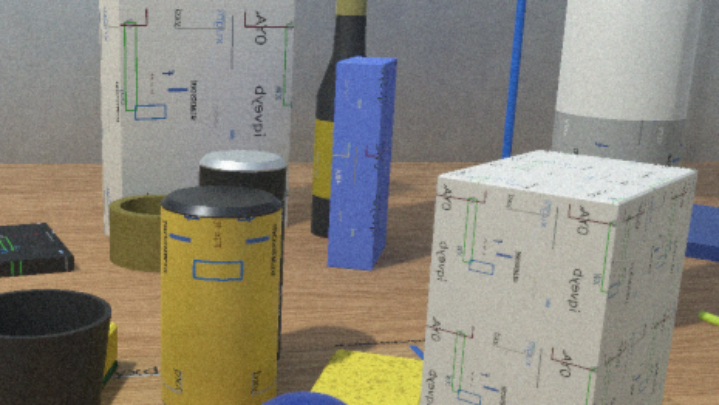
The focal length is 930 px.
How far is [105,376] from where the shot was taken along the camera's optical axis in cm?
54.0

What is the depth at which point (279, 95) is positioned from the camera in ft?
3.024

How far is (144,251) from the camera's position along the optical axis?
0.771m

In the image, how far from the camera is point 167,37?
84.1 centimetres

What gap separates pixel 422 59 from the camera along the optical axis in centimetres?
136.5

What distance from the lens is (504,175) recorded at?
1.134 feet

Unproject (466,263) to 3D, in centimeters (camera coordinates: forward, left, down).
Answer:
(34.0, -3.8, 2.2)

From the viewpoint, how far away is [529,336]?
1.083ft

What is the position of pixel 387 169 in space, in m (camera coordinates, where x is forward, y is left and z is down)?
(0.863, -0.025, -0.030)

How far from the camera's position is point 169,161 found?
865 mm

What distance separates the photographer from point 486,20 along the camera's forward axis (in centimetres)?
137.9
